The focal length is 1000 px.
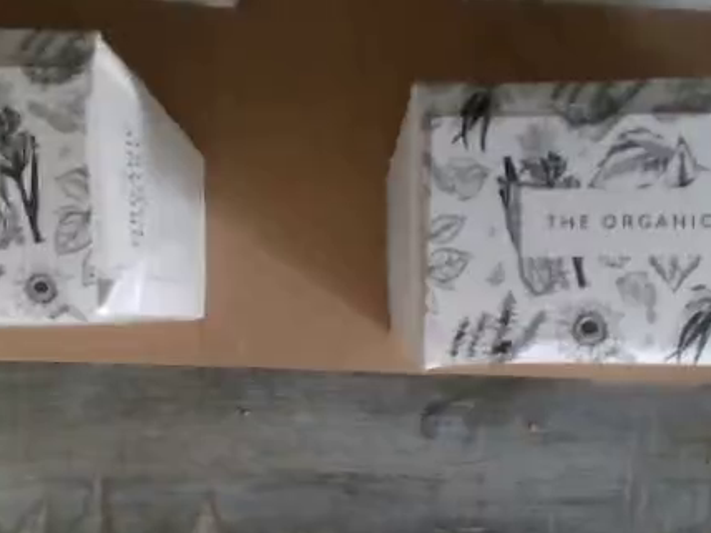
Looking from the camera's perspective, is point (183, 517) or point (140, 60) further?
point (183, 517)

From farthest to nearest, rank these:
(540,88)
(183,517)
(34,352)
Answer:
(183,517)
(34,352)
(540,88)

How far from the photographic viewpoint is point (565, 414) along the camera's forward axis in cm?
47.4

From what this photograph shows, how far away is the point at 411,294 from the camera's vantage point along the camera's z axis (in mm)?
242

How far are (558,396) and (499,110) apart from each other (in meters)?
0.28

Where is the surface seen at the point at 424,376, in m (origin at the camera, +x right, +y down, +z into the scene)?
(0.033, 0.052, 0.473)

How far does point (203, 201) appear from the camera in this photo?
397 millimetres

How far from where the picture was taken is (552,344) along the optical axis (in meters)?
0.22

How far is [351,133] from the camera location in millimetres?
403

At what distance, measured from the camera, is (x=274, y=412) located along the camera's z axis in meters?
0.47

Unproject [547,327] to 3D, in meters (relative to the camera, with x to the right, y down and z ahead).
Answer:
(0.041, 0.013, 0.216)

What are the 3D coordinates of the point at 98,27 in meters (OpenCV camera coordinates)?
(-0.103, -0.096, 0.401)

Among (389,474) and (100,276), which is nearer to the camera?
(100,276)

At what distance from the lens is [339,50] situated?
0.40 m

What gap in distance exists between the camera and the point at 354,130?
0.40 meters

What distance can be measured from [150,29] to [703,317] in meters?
0.26

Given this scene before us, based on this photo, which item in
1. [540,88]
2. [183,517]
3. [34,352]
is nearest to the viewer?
[540,88]

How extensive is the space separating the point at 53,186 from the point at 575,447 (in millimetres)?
325

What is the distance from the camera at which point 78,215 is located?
21.5 cm

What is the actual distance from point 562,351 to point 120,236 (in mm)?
102

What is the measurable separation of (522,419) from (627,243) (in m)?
0.27

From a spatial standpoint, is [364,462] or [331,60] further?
[364,462]

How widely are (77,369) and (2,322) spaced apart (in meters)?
0.26
